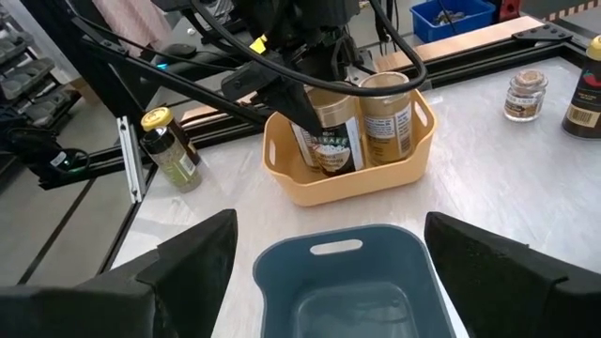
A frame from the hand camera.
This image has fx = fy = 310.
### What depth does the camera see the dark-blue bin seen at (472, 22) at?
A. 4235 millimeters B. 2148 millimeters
B

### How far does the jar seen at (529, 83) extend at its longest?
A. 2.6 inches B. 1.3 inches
A

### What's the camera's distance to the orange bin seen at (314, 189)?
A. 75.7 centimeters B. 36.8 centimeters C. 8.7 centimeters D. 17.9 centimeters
B

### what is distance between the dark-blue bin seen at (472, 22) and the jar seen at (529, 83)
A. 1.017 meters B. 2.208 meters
B

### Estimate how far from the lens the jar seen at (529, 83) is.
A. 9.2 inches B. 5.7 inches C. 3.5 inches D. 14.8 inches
D

